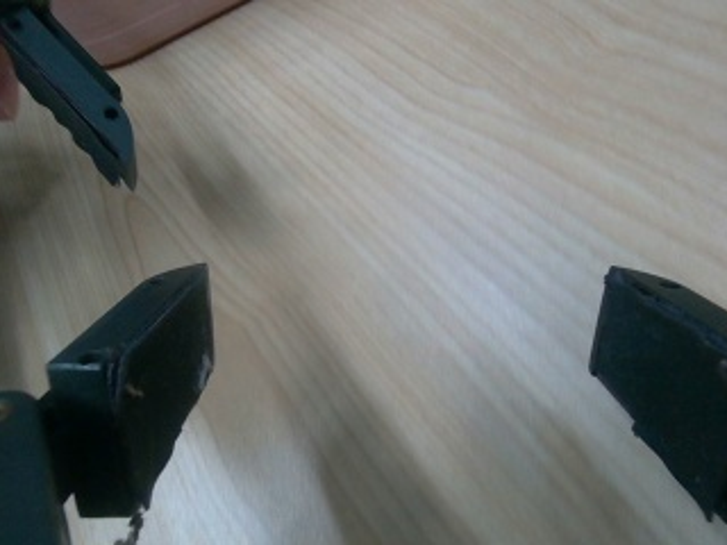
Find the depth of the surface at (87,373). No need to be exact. 0.06 m
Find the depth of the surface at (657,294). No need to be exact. 0.08 m
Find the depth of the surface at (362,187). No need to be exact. 0.17 m
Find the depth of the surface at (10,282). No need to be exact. 0.17 m
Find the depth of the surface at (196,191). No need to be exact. 0.18 m
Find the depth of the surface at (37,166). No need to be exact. 0.21 m
